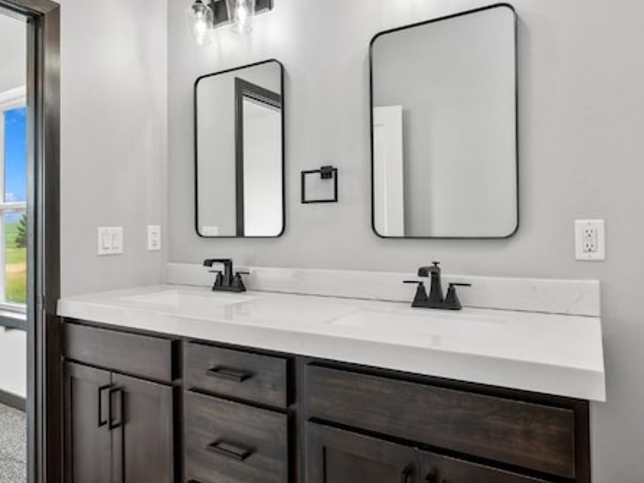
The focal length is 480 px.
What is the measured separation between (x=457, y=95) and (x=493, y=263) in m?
0.58

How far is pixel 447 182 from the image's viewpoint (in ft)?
5.47

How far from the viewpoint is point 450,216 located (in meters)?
1.67

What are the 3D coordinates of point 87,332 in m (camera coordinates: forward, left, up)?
(1.74, 0.85, -0.33)

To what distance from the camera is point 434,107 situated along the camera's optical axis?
167 cm

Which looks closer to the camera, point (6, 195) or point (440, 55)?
point (440, 55)

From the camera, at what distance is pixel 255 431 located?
4.35 ft

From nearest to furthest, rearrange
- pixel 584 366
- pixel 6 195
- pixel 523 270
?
pixel 584 366
pixel 523 270
pixel 6 195

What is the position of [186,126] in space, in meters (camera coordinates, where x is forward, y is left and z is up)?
(2.28, 0.65, 0.55)

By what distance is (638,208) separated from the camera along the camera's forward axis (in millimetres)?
1406

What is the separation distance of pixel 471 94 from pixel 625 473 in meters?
1.24

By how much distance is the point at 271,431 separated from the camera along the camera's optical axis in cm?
130

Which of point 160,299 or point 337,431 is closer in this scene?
point 337,431

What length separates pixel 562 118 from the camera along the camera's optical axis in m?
1.49

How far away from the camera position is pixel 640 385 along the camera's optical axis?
1436 mm

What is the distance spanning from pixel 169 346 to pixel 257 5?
1471 millimetres

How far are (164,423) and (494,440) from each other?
100cm

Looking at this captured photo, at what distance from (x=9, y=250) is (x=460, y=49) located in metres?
3.18

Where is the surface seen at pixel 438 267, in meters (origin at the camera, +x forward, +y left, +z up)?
(1.64, -0.39, -0.09)

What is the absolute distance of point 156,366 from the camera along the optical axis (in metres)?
1.54

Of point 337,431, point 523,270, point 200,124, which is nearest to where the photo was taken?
point 337,431

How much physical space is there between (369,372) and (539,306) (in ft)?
2.19

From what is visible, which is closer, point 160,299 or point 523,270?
point 523,270
